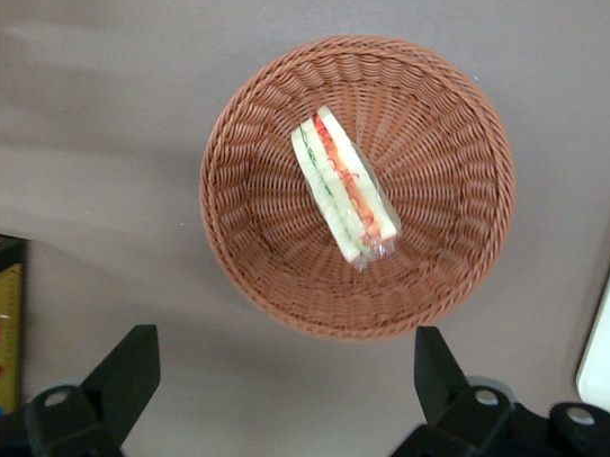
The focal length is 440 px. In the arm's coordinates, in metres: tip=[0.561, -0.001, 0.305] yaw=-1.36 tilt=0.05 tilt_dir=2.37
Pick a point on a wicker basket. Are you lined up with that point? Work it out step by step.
Wicker basket: at (425, 127)
Spot straight below the gripper: (316, 208)
Offset right in the picture: about 0.105 m
Offset up in the picture: about 0.061 m
Picture right, in the arm's axes = (cos(yaw), sin(yaw)) = (cos(-1.36), sin(-1.36)) = (0.209, -0.978)
Picture up, in the arm's axes = (-sin(yaw), cos(yaw)) = (0.978, 0.209)
Move = offset right * picture right + offset up * picture up = 0.105 * (0.209, -0.978) + 0.061 * (0.978, 0.209) = (0.082, -0.090) m
Target = tip + move = (0.561, -0.001) + (0.082, -0.090) = (0.643, -0.091) m
Distance to move = sqrt(0.082^2 + (-0.090)^2) = 0.122 m
Lined up (within 0.02 m)? 0.122 >= 0.02, so no
